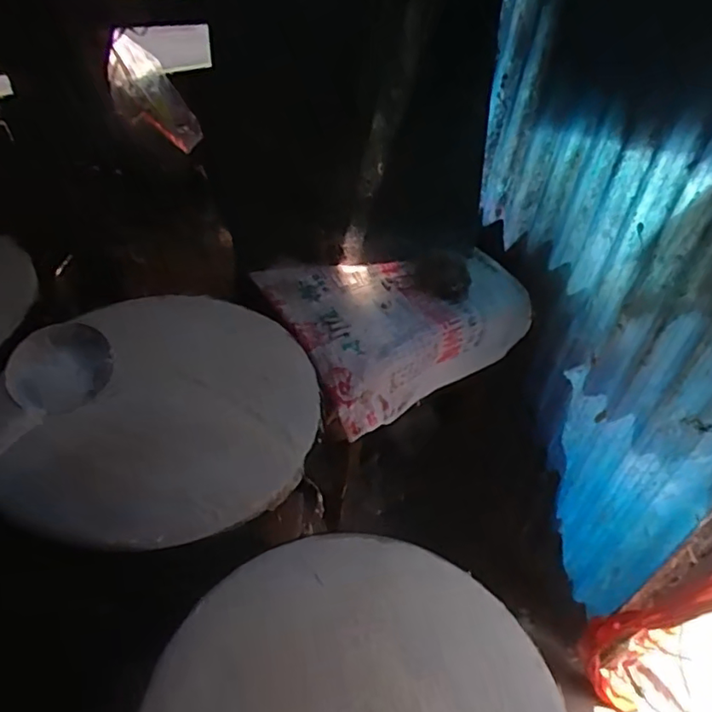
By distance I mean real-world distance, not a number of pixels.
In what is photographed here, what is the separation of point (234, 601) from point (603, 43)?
902 mm

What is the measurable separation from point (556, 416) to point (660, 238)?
44.0 centimetres

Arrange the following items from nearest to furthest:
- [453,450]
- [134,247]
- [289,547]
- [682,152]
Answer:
[289,547] < [682,152] < [134,247] < [453,450]

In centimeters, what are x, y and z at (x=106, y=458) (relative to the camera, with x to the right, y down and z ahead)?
(-26.2, 10.7, 59.3)

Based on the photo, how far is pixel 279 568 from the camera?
57.6 centimetres

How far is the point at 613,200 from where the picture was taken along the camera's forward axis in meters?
0.92

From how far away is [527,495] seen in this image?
1.30 metres

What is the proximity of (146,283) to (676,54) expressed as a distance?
951mm

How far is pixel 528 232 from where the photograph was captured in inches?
44.19

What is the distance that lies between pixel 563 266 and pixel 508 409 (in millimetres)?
353

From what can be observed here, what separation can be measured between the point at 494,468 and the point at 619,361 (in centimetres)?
46.0

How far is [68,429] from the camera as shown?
59.7 centimetres

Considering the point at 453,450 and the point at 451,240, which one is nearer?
the point at 451,240

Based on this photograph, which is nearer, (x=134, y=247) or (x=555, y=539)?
(x=134, y=247)

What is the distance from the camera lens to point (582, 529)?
3.880 ft

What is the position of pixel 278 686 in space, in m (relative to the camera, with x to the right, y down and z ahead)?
(-0.068, 0.291, 0.500)

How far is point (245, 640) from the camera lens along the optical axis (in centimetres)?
52.0

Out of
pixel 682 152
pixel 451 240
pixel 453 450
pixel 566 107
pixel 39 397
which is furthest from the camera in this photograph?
pixel 453 450

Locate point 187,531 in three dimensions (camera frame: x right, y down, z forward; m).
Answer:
(-0.170, 0.178, 0.572)

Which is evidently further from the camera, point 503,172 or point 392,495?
point 392,495

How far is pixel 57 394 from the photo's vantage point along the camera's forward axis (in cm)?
54.2

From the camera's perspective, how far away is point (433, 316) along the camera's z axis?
1045 mm

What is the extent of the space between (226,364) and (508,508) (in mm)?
878
